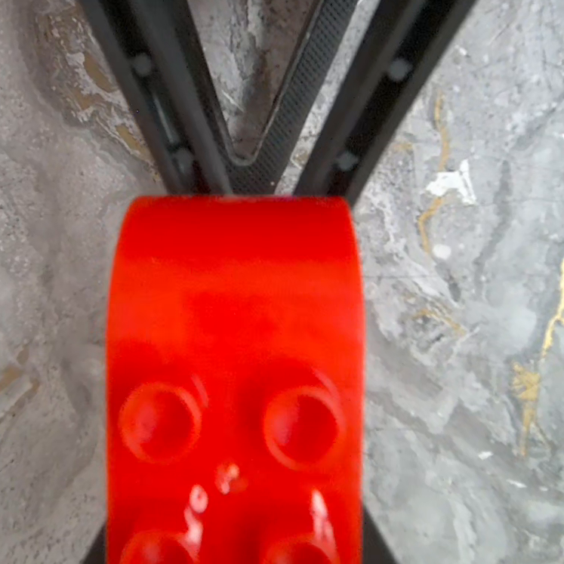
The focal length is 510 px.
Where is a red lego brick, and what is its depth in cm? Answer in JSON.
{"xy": [205, 457], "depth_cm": 6.5}
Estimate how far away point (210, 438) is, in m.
0.065
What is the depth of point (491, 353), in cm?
14.9
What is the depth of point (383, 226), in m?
0.153
